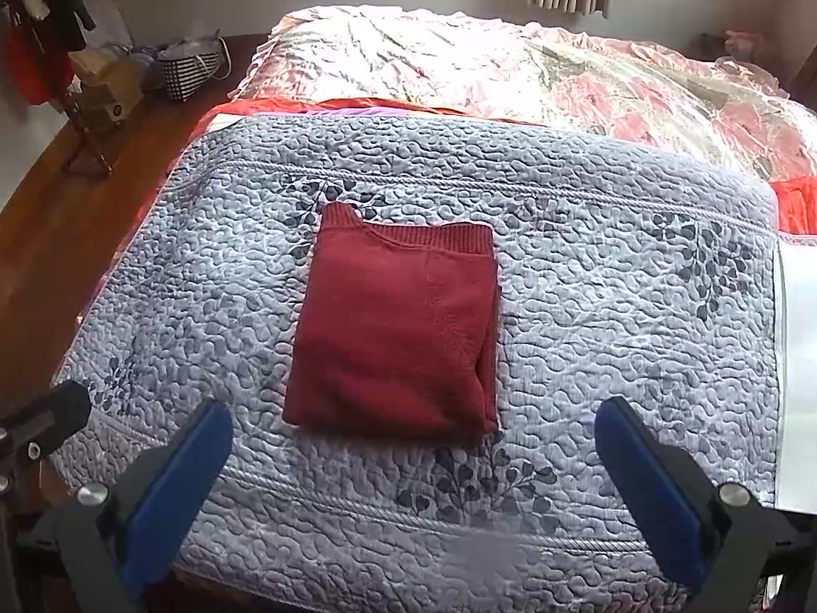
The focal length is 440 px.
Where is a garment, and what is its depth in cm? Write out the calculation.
Pixel: (398, 335)
Opposite edges: (300, 313), (498, 336)
Size in pixels = sqrt((498 - 300)^2 + (336 - 313)^2) = 199 px
Real size ≈ 24.4 cm
Depth = focal length * real size / size in pixels = 440 * 24.4 / 199 = 53.9 cm
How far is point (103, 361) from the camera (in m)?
0.629
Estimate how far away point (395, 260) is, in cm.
59.6
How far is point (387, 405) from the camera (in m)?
0.477
